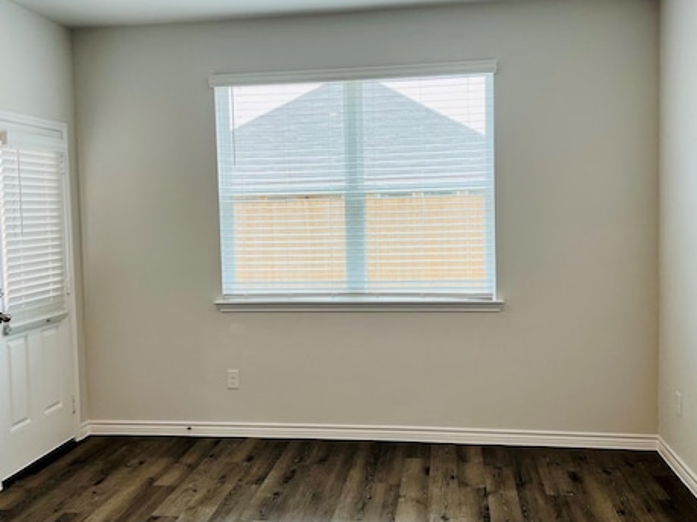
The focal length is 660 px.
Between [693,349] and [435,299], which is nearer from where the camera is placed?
[693,349]

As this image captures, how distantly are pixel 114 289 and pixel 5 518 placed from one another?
59.2 inches

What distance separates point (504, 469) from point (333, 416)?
1.07m

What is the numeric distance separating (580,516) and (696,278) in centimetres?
124

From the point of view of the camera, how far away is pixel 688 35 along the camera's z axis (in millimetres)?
3175

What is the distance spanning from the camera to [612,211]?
3.70m

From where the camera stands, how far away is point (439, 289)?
3926 millimetres

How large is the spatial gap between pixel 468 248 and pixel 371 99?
1.05 metres

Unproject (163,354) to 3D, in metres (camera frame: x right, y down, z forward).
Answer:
(-1.18, 0.59, 4.19)

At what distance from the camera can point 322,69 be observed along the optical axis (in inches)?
153

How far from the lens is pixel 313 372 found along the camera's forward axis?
13.3 feet

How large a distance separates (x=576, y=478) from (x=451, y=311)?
3.61 ft

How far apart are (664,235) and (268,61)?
247 centimetres

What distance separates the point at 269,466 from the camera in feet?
12.0

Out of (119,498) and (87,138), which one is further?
(87,138)

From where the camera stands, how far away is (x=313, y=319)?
402cm

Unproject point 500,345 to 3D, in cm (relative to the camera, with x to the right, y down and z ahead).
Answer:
(89, 49, 387)

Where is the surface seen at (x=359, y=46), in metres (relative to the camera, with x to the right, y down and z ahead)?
(0.06, -1.27, 3.85)

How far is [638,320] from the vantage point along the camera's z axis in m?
3.73

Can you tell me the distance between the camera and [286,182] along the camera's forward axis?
158 inches
